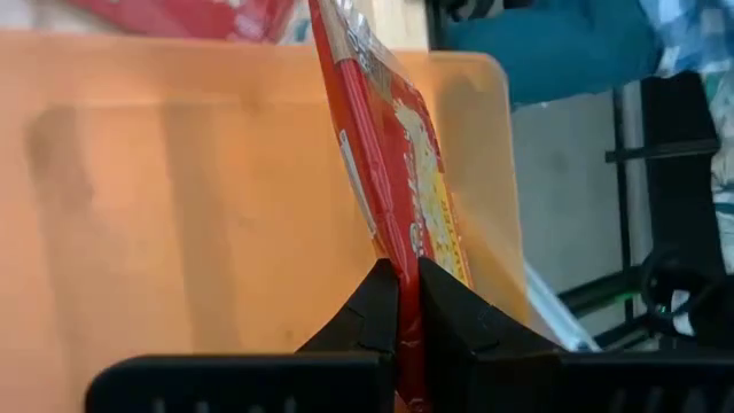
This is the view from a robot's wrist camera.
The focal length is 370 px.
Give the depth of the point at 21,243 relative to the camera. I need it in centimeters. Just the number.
17.4
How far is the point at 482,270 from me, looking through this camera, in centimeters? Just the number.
23.9
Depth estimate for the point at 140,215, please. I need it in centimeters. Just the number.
19.5
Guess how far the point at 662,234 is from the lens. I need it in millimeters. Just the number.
1638
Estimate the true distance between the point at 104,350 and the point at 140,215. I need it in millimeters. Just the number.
71
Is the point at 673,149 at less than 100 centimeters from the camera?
no
